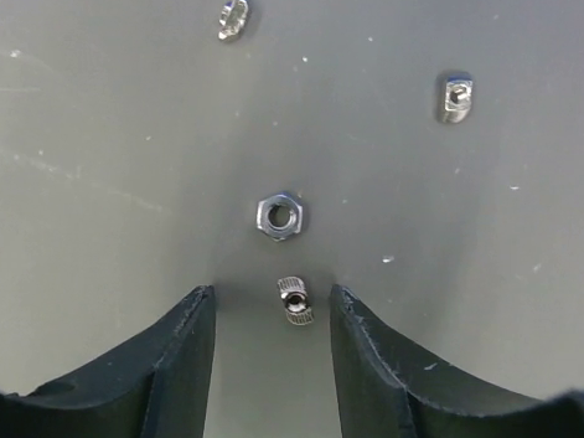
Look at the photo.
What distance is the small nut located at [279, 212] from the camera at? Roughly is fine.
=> Around 15 centimetres.
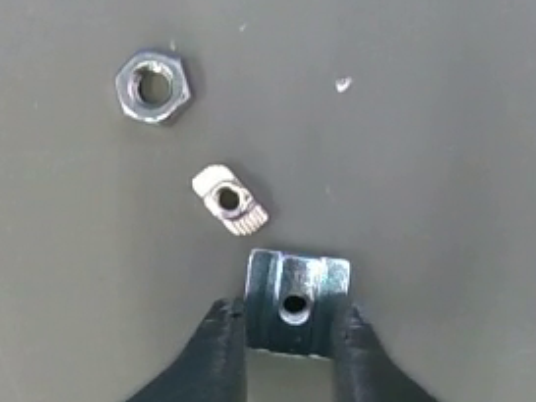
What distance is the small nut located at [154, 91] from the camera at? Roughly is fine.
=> Around 15 centimetres.
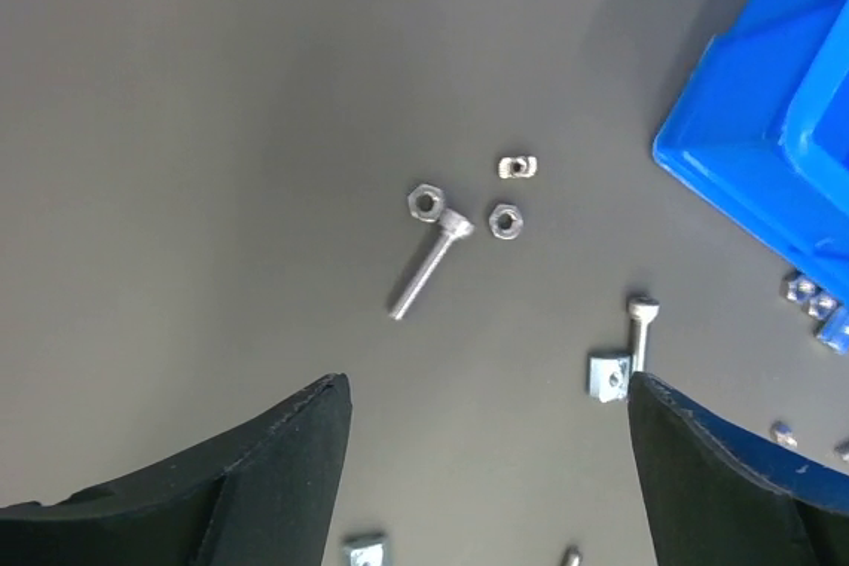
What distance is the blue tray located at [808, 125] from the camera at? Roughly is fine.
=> Around 16 centimetres.
